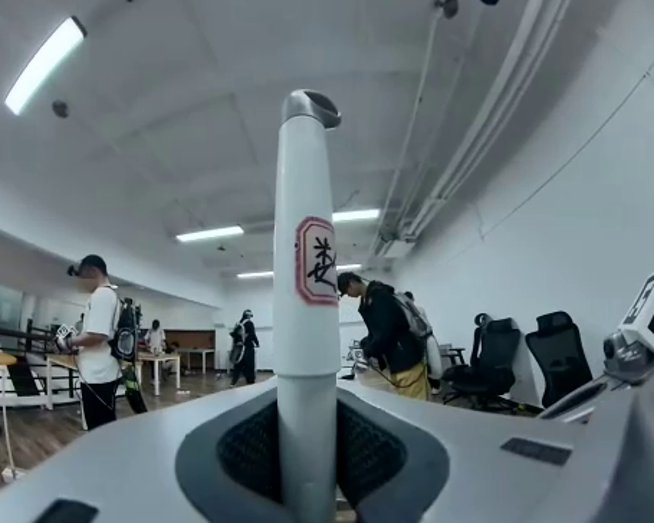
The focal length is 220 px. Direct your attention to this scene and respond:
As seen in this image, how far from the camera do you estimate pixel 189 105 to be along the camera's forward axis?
6.549 ft

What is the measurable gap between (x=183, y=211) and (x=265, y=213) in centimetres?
167.7

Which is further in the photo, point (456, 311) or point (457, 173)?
point (456, 311)

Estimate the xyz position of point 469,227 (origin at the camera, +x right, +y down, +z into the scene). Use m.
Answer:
(2.070, -0.503, 2.906)

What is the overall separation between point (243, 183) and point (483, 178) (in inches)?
139.42

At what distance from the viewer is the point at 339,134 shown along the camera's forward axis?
2772 millimetres

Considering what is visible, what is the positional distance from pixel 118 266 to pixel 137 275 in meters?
0.448

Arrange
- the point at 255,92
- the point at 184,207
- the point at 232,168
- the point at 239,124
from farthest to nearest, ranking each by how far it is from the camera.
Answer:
the point at 184,207, the point at 232,168, the point at 239,124, the point at 255,92

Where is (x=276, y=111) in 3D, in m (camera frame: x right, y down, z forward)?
(-0.581, -1.869, 2.354)

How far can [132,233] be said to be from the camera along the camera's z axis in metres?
3.168

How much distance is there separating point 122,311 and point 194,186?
287.1 cm

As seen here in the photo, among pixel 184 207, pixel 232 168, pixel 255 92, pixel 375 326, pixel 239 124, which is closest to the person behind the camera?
pixel 375 326

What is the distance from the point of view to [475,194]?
268.2cm

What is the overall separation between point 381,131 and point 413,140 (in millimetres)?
525

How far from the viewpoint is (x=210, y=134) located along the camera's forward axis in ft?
7.998

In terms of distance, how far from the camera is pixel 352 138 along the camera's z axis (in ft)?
9.334

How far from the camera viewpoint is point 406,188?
12.780 feet

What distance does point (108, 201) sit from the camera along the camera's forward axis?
2.595m

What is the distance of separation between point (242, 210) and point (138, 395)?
363.4 centimetres

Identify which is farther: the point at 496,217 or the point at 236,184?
the point at 236,184

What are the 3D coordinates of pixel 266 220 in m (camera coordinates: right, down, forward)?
(-1.268, -0.882, 4.453)

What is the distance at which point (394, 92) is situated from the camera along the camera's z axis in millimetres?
2228

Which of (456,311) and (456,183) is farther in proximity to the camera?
(456,311)
